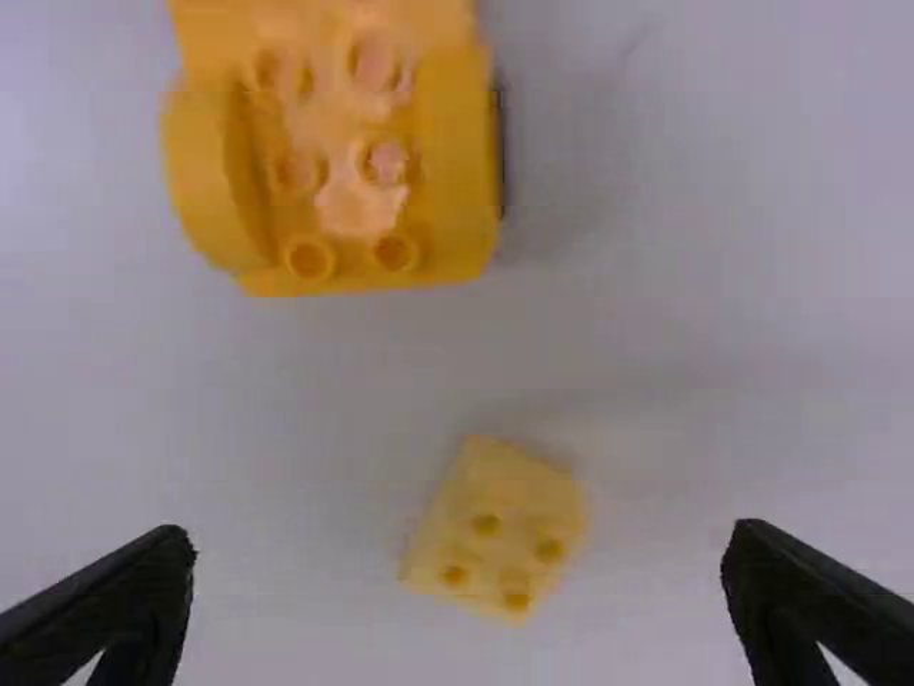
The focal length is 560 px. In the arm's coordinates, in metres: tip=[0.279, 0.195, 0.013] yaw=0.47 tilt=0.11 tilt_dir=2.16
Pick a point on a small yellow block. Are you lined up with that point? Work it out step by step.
Small yellow block: at (496, 533)
Going straight down, the gripper lands at: (465, 425)
Gap right in the picture ≈ 0.007 m
Gap up in the picture ≈ -0.020 m
Picture right, in the arm's axes = (cos(yaw), sin(yaw)) = (cos(0.47), sin(0.47)) = (0.892, 0.453)
Picture up, in the arm's axes = (-sin(yaw), cos(yaw)) = (-0.453, 0.892)
Move = gap right · picture right + gap up · picture up = 0.007 · (0.892, 0.453) + (-0.020) · (-0.453, 0.892) = (0.015, -0.015) m
New position = tip + move = (0.279, 0.195) + (0.015, -0.015) = (0.294, 0.180) m
Length of the move = √(0.015² + (-0.015)²) = 0.021 m
Lined up (within 0.02 m)? 0.021 ≥ 0.02, so no
